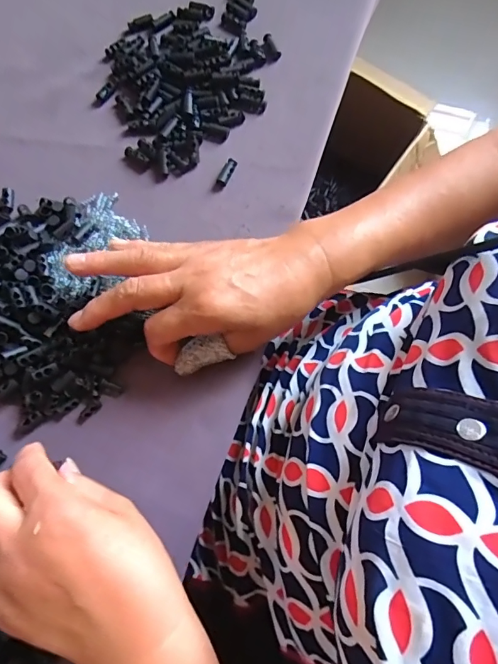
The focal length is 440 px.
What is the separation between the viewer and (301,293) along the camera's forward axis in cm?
28.7

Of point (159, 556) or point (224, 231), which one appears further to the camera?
point (224, 231)

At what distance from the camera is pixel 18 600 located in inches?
8.45

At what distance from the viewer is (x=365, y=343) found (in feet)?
0.93

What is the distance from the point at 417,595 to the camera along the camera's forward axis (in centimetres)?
16.2

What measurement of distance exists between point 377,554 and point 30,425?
24.4 centimetres

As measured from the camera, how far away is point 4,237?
32.7cm

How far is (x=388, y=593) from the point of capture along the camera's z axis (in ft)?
0.55

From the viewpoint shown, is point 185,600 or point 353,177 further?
point 353,177

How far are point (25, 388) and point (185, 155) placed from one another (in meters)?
0.23

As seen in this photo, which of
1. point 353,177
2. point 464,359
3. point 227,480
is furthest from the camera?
point 353,177

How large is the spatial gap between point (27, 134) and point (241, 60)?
0.20m

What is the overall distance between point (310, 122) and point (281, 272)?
0.18m

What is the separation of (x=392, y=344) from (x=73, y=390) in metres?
0.22

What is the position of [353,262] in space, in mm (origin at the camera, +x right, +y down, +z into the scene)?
(70, -47, 295)

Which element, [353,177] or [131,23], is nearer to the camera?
[131,23]

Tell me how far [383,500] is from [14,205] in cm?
34.9

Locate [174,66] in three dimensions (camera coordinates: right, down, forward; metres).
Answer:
(-0.066, -0.235, 0.385)

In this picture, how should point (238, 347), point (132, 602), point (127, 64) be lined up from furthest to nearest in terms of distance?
1. point (127, 64)
2. point (238, 347)
3. point (132, 602)

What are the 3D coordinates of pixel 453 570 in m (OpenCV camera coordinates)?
(0.074, 0.086, 0.161)

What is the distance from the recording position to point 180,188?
37.1cm

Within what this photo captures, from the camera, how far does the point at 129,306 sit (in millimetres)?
282

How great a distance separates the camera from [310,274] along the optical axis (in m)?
0.29
